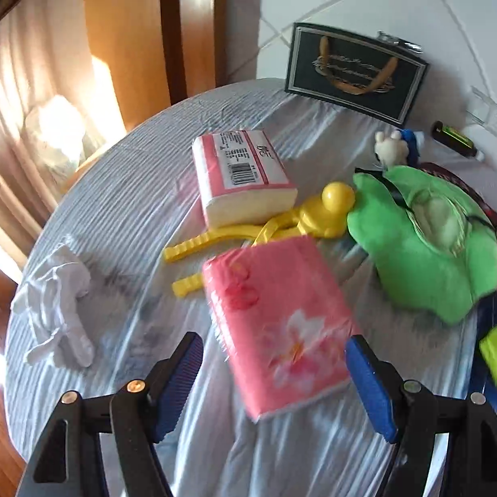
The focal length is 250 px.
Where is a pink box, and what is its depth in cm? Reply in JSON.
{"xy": [282, 315], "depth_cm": 15.2}
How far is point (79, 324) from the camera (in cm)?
17.7
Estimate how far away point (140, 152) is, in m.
0.309
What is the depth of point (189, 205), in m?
0.259
